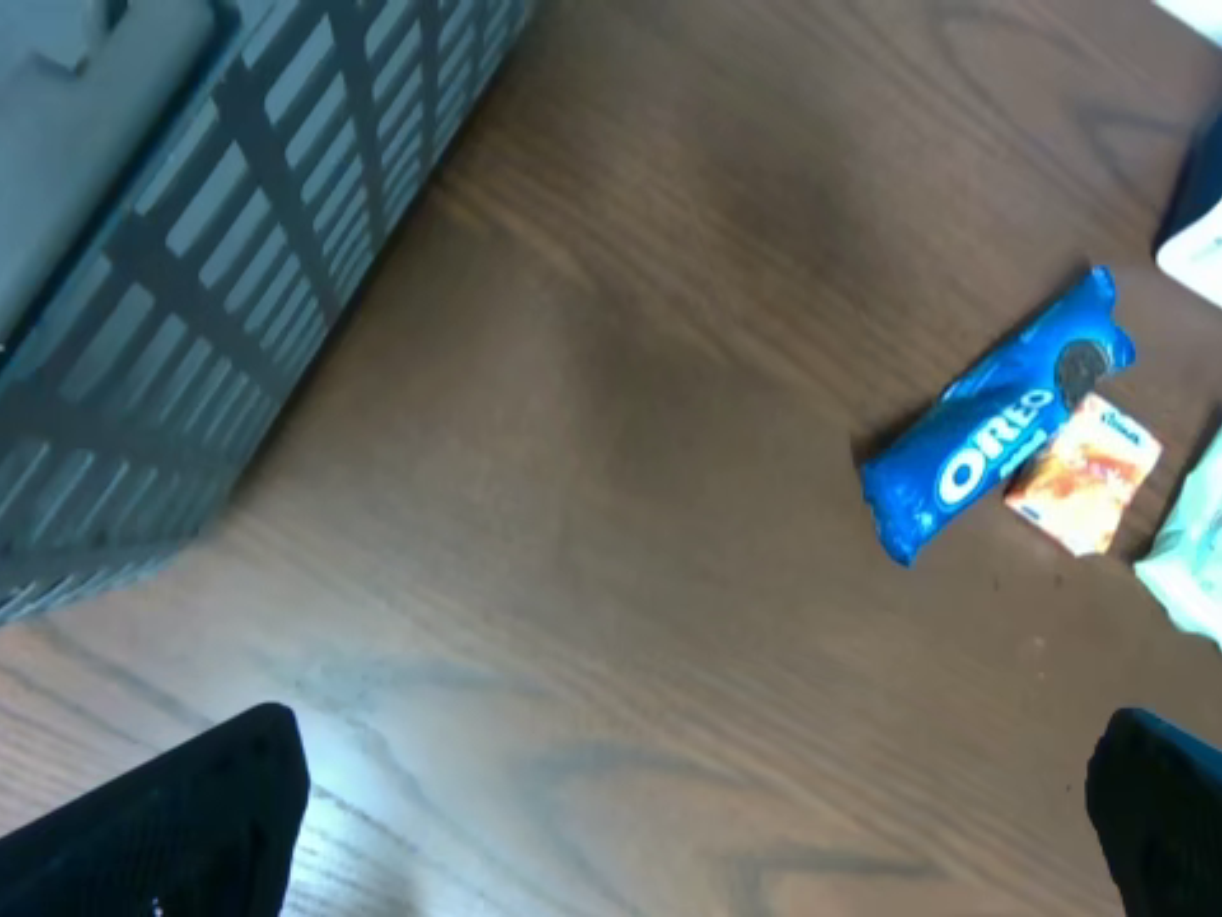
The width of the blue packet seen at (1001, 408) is 54 mm.
